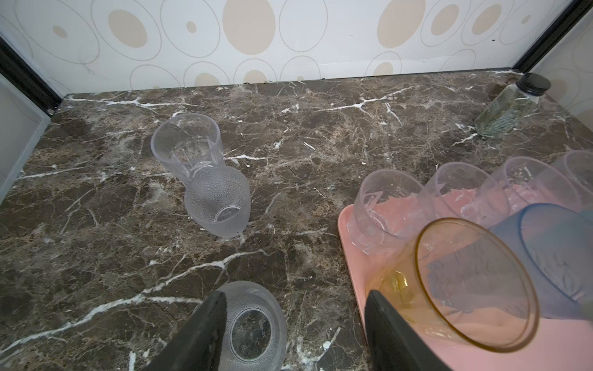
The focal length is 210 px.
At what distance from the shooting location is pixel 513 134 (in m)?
0.437

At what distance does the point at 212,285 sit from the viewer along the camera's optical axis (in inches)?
10.44

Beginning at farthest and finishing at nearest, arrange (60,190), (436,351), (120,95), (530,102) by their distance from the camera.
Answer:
(120,95) > (530,102) > (60,190) > (436,351)

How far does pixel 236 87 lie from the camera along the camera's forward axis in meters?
0.465

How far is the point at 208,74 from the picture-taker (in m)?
0.478

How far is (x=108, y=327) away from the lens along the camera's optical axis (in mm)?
238

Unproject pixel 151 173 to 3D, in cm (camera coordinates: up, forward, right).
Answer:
(1.9, 34.3, -23.5)

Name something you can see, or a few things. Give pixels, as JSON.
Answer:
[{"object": "frosted glass", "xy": [256, 331]}]

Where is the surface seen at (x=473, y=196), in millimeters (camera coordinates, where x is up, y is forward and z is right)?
(-14, 278, 239)

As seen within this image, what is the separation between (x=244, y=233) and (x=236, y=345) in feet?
0.405

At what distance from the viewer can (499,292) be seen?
0.518ft

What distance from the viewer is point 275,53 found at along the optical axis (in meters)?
0.471

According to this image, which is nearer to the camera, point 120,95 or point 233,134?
point 233,134

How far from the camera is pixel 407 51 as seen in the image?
0.524 m

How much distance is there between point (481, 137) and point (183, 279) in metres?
0.588

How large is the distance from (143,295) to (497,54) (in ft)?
3.057

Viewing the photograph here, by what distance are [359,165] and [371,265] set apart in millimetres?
163

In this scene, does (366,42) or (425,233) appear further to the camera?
(366,42)
